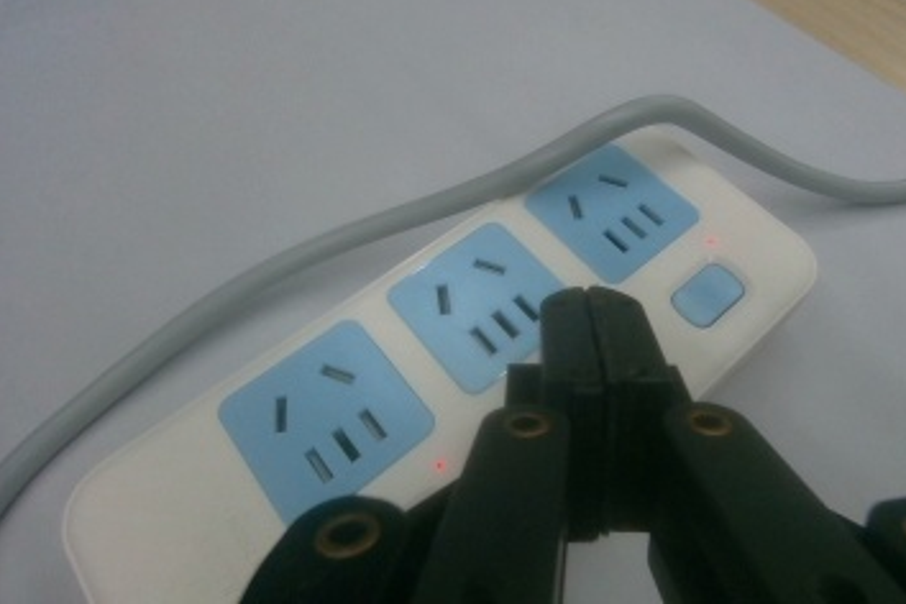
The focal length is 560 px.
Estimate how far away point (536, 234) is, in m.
0.139
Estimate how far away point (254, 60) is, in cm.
20.8
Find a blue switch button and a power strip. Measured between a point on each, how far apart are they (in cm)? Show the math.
Blue switch button: pixel (712, 290), depth ~ 13.4 cm
Power strip: pixel (351, 413), depth ~ 11.6 cm
Gap in the image plane ~ 8.5 cm
Depth gap = 13.4 - 11.6 = 1.8 cm
Total distance = sqrt(gap in the image plane**2 + depth gap**2) = sqrt(8.5**2 + 1.8**2) = 8.7 cm
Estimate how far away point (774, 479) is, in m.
0.060
